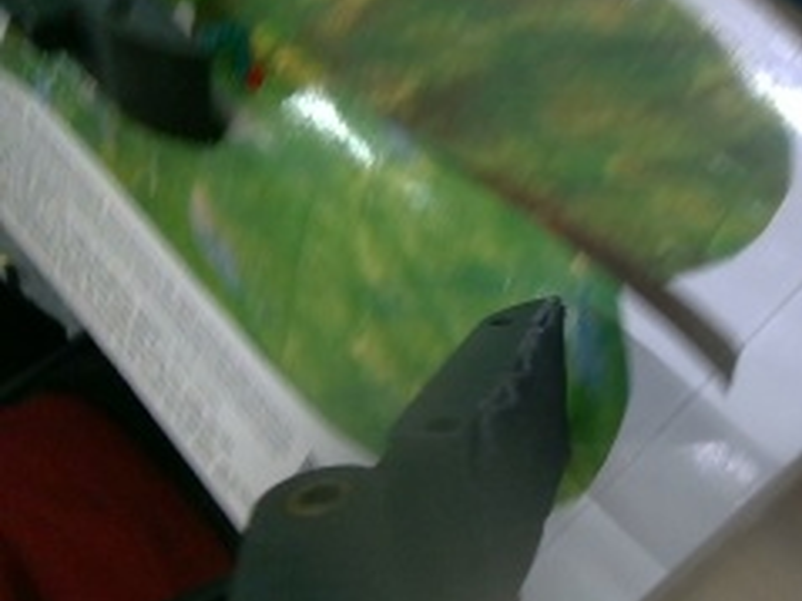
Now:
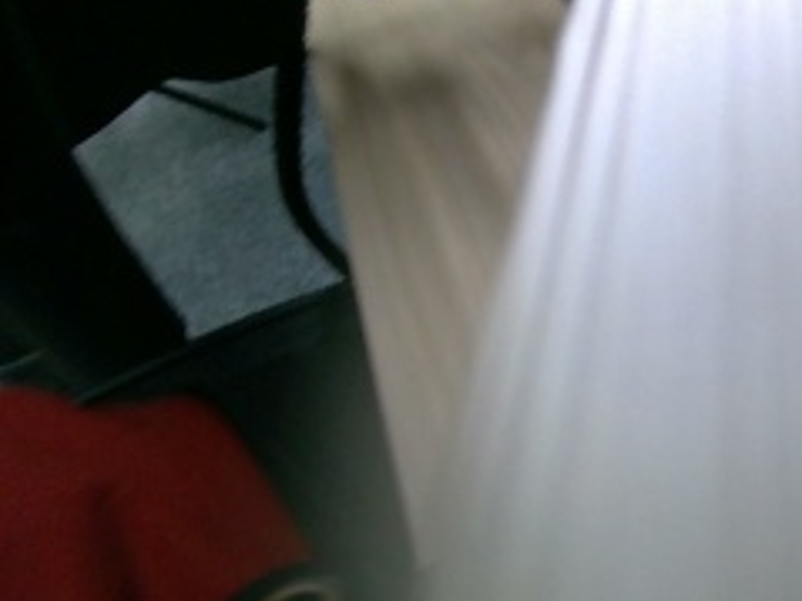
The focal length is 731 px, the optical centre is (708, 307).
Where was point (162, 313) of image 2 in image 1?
[28, 321]
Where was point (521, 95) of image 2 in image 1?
hidden
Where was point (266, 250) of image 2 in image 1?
hidden
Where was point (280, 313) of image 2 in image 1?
hidden
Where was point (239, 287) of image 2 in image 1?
hidden
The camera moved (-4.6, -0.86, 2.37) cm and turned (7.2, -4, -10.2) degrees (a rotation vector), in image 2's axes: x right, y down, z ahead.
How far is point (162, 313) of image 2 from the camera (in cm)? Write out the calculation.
Same point in image 1: (28, 321)
Lens distortion: small
Without the rotation = (28, 321) rotated by (-7.2, 4, 10.2) degrees = (117, 300)
Disparity in x = 117 - 162 = -45 px
Pixels from centre = 117 - 708 = -591 px
Depth = (focal length * move right - pixels from centre * move ahead) / disparity = (731 * (-4.6) - (-591) * 2.37) / (-45) = (-3362.6 - (-1400.67)) / (-45) = -1961.93 / (-45) = 43.6 cm
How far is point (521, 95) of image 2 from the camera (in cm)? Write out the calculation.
Same point in image 1: hidden, so can't triangulate
Depth ~ 24.6 cm
